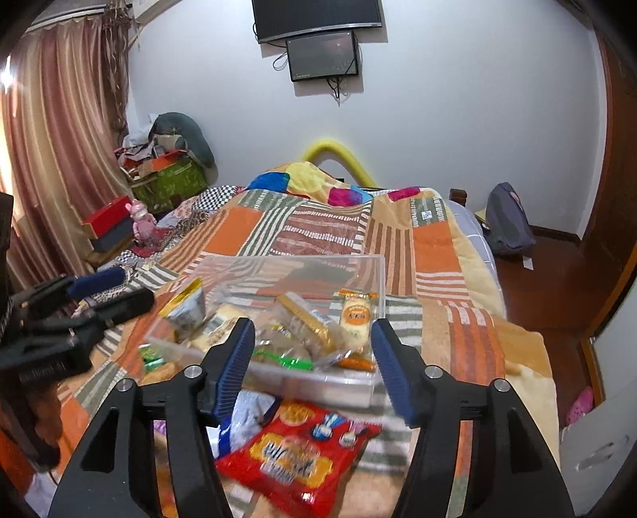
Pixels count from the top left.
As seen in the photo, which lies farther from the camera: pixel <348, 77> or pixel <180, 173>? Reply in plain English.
Farther: pixel <180, 173>
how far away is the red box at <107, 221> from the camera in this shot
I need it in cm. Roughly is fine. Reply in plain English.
87 centimetres, roughly.
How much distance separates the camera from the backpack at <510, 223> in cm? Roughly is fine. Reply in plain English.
I'd estimate 108 centimetres.
